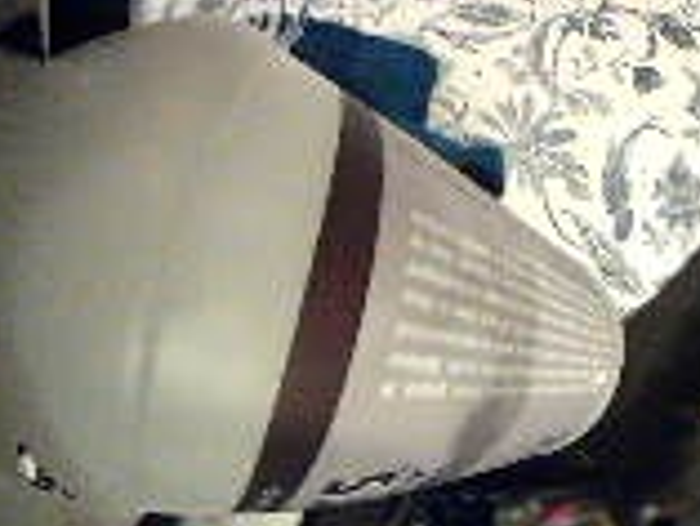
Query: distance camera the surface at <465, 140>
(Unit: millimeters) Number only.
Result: 295
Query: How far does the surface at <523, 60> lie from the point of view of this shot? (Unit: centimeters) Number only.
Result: 25.9
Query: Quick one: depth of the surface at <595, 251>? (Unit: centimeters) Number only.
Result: 26.5
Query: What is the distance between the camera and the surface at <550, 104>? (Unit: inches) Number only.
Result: 10.2
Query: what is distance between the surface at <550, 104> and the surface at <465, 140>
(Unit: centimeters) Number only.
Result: 9.0
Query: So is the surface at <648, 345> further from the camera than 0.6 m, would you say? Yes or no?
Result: Yes
